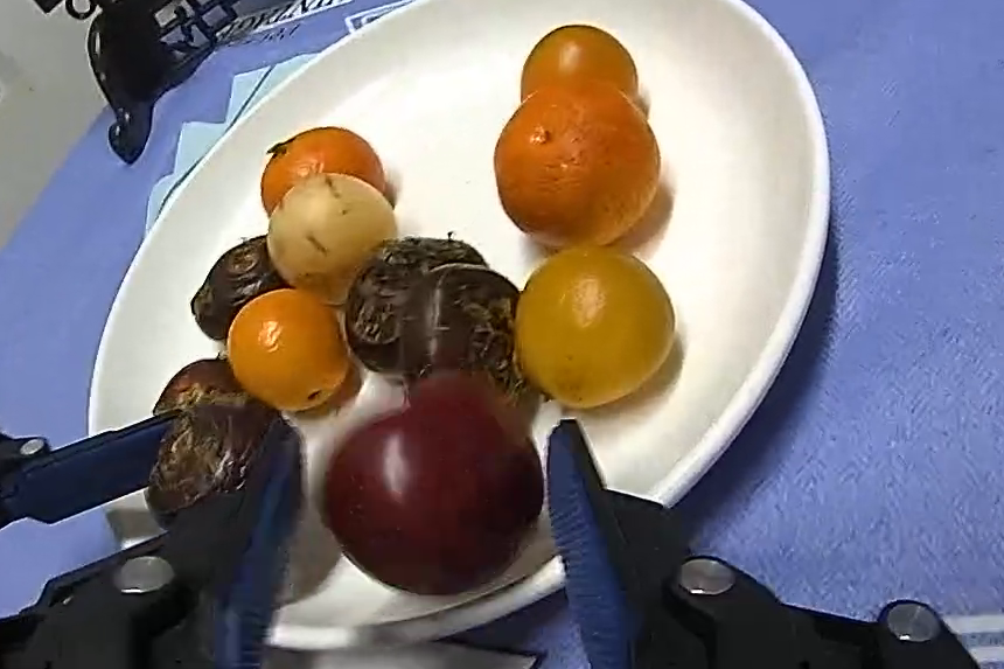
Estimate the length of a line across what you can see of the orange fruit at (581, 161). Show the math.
Actual size ≈ 4.5 cm
Endpoints: (494, 167), (659, 157)
Size in pixels = √((659 - 494)² + (167 - 157)²) = 165 px
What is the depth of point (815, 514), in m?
0.132
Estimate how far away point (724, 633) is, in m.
0.065
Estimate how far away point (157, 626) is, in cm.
6.9
